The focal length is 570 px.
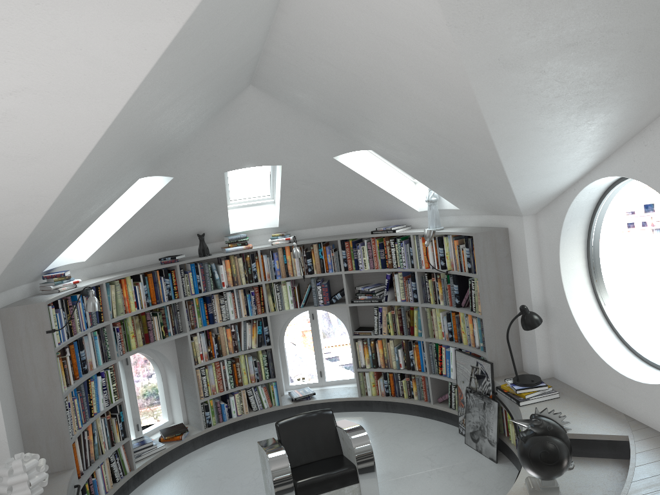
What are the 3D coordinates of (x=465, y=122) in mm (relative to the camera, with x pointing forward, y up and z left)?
(3227, 611, -766)

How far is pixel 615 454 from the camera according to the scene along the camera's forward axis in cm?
397

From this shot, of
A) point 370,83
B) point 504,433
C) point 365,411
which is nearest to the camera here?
point 370,83

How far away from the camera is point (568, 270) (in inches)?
189

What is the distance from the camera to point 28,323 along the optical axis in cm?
445

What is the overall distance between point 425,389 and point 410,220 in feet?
6.11

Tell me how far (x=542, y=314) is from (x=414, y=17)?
3577 mm

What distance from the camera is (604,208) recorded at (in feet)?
62.6

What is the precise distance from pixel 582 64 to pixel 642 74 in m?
0.46

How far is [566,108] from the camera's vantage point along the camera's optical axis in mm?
3134

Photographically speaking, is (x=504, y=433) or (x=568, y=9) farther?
(x=504, y=433)

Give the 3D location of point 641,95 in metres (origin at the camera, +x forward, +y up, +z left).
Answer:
(3.17, 0.75, -1.73)

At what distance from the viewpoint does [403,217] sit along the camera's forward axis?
6.43 metres

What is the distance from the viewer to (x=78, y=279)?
5567mm

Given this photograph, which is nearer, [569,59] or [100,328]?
[569,59]

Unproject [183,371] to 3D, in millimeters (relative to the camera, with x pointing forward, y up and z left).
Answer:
(6421, -1587, 1648)

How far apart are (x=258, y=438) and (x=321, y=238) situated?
2331 millimetres

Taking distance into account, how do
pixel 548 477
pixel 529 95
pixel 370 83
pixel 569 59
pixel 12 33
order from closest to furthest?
pixel 12 33
pixel 569 59
pixel 529 95
pixel 370 83
pixel 548 477

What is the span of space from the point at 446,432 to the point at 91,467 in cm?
338

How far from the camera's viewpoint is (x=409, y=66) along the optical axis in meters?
2.79

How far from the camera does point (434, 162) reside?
4.49 meters

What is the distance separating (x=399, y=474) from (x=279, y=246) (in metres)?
2.75
